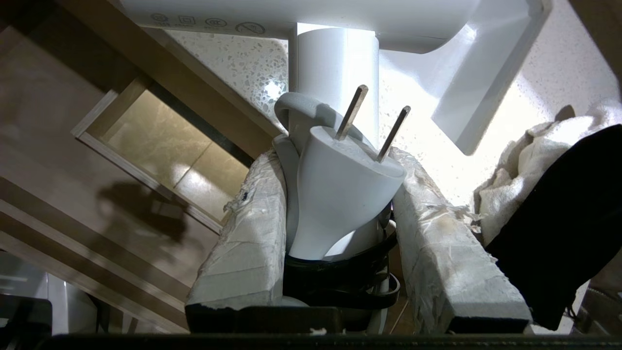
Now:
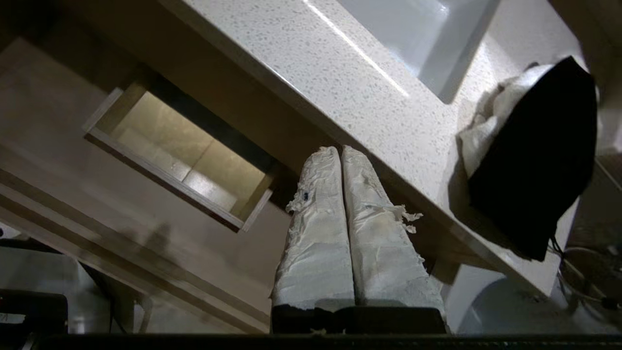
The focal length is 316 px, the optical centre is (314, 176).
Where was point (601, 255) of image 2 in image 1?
[609, 298]
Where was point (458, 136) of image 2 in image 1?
[478, 193]
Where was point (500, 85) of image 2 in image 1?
[529, 134]
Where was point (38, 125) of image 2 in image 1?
[26, 122]
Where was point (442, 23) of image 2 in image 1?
[469, 46]
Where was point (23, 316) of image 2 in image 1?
[6, 320]
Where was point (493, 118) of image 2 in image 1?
[519, 180]
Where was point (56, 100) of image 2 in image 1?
[47, 96]
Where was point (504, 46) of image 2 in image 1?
[537, 87]
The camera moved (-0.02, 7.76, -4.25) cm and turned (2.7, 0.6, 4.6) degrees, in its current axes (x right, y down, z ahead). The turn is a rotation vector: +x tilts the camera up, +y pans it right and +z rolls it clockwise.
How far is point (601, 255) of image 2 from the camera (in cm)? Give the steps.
In image 1: (609, 298)
Lens distortion: small
Without the rotation = (609, 298) rotated by (-2.7, -0.6, -4.6) degrees = (617, 290)
Parallax in y = 290 − 255 = 35 px
Pixels from centre = 290 − 176 = 114 px
Depth = (focal length × move down − pixels from centre × move ahead) / parallax = (316 × 7.76 − 114 × (-4.25)) / 35 = (2452.16 − (-484.5)) / 35 = 2936.66 / 35 = 83.9 cm
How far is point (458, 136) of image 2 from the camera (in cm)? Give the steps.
In image 1: (478, 193)
Lens distortion: small
Without the rotation = (478, 193) rotated by (-2.7, -0.6, -4.6) degrees = (476, 195)
Parallax in y = 195 − 136 = 59 px
Pixels from centre = 195 − 176 = 19 px
Depth = (focal length × move down − pixels from centre × move ahead) / parallax = (316 × 7.76 − 19 × (-4.25)) / 59 = (2452.16 − (-80.75)) / 59 = 2532.91 / 59 = 42.9 cm
